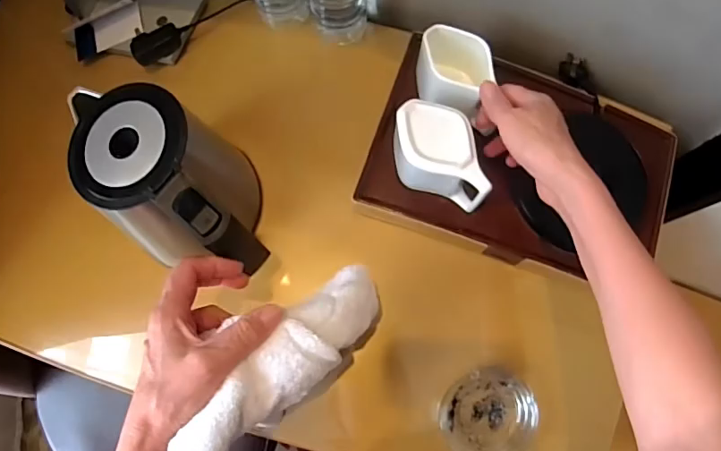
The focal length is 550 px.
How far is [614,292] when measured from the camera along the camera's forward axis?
36.1 centimetres

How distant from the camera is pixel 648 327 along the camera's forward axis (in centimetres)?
32.5

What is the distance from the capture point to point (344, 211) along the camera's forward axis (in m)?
0.60

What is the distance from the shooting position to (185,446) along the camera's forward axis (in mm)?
346

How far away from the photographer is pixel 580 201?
1.317 ft

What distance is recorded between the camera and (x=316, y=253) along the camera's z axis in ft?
1.92

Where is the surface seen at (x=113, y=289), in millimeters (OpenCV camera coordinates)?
(-409, 92, 841)

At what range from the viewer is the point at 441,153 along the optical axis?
493 millimetres

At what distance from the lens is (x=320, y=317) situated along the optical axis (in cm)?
41.3

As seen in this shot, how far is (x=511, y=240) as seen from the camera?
578 mm
